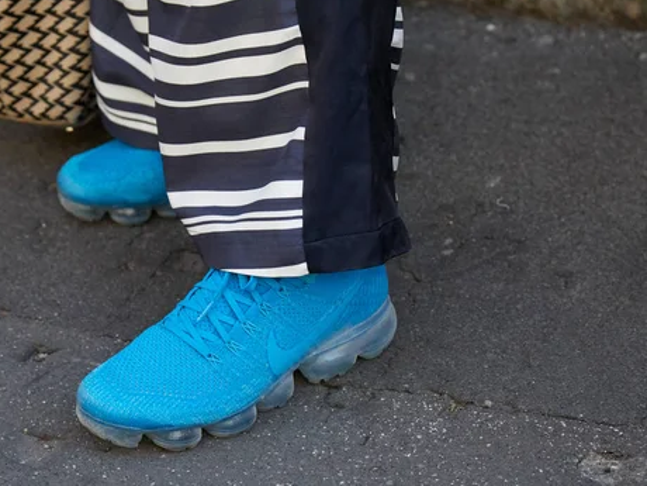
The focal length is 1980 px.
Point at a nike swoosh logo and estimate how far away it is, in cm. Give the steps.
Position in the image: (304, 345)
Edges: (269, 365), (348, 302)
Size in the image = √((348 − 269)² + (365 − 302)²) = 101 px
Actual size ≈ 7.6 cm
Distance from the camera = focal length × actual size ÷ size in the image = 1980 × 7.6 ÷ 101 = 149.0 cm
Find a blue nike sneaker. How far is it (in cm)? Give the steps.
Position in the image: (234, 354)
Edges: (79, 419), (386, 292)
Size in the image = √((386 − 79)² + (419 − 292)²) = 332 px
Actual size ≈ 24.8 cm
Distance from the camera = focal length × actual size ÷ size in the image = 1980 × 24.8 ÷ 332 = 147.9 cm
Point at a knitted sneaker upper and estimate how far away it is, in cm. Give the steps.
Position in the image: (114, 176)
Edges: (58, 176), (163, 176)
Size in the image = 163 − 58 = 105 px
Actual size ≈ 9.3 cm
Distance from the camera = focal length × actual size ÷ size in the image = 1980 × 9.3 ÷ 105 = 175.4 cm
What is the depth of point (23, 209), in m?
1.806
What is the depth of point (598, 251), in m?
1.660
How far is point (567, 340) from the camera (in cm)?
155.1
